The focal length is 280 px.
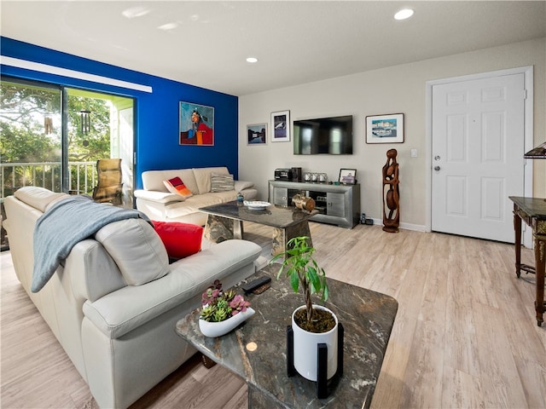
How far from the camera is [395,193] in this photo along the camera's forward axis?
3846 mm

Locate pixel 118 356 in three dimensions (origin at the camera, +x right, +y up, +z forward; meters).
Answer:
(-0.59, -0.58, 1.05)

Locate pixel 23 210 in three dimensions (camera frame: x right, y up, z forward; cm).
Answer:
(-149, -4, 165)

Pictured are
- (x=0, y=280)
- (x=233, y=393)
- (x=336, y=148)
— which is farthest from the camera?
(x=336, y=148)

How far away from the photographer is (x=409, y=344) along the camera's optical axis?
1.61 m

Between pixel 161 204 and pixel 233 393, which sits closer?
pixel 233 393

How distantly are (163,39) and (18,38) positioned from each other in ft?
5.14

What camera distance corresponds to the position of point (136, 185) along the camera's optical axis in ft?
14.3

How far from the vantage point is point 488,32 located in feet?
9.51

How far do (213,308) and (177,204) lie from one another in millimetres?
3058

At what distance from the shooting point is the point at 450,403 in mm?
1220

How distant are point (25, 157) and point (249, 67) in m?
3.04

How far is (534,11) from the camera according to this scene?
250 cm

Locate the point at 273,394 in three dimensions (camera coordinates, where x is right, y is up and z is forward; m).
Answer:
(0.00, -0.51, 0.74)

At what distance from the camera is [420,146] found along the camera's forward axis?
3828 mm

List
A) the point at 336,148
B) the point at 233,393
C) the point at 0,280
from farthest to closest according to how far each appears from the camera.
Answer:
the point at 336,148 > the point at 0,280 > the point at 233,393

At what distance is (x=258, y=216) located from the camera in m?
2.82

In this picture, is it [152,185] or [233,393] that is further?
[152,185]

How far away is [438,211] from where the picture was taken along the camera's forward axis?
381 cm

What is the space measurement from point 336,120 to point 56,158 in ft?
13.0

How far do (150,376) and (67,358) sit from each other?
0.69 meters

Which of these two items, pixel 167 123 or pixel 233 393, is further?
pixel 167 123

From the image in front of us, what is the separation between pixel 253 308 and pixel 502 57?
407 cm
